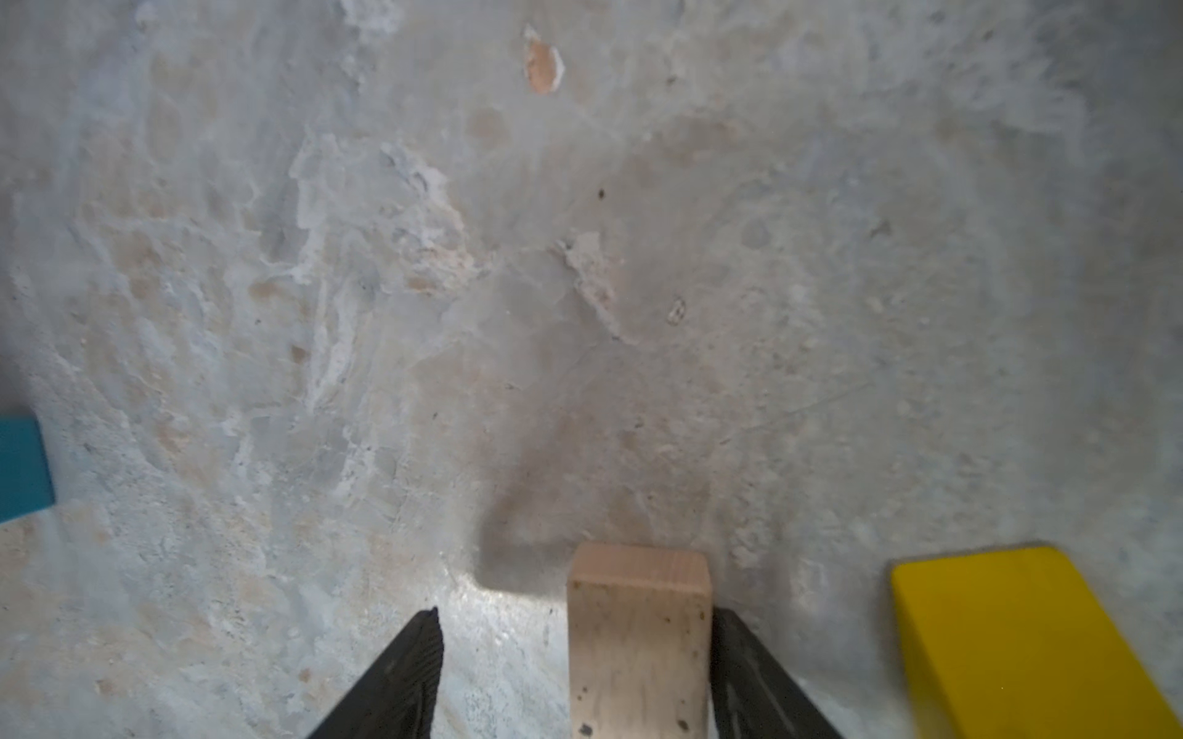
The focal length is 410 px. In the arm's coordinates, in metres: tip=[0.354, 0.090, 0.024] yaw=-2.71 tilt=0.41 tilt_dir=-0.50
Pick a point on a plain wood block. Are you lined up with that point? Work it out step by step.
Plain wood block: at (639, 638)
Going straight down, the gripper lands at: (564, 637)
Error right in the image ≈ 0.017 m
Error up in the image ≈ 0.005 m
Image right, in the arm's axes = (cos(yaw), sin(yaw)) = (cos(-2.71), sin(-2.71)) = (-0.908, -0.418)
Image up, in the arm's axes = (-sin(yaw), cos(yaw)) = (0.418, -0.908)
Move = error right × image right + error up × image up = 0.017 × (-0.908, -0.418) + 0.005 × (0.418, -0.908) = (-0.013, -0.012) m
Goal = tip + move = (0.354, 0.090) + (-0.013, -0.012) = (0.341, 0.078) m
Distance to move = √((-0.013)² + (-0.012)²) = 0.018 m
Lined up (within 0.02 m)? 0.018 < 0.02, so yes
